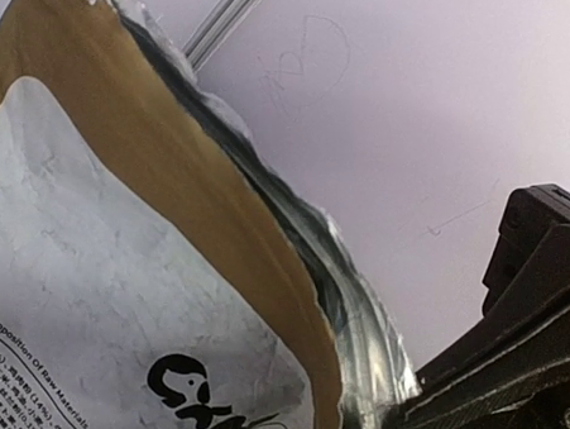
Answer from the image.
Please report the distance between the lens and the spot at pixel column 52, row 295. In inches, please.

3.5

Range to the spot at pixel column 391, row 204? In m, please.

0.569

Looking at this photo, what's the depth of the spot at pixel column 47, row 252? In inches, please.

3.4

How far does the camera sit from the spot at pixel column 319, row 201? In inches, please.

24.4

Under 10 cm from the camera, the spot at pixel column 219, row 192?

yes

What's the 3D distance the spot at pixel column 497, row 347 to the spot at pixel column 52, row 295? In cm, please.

10.5

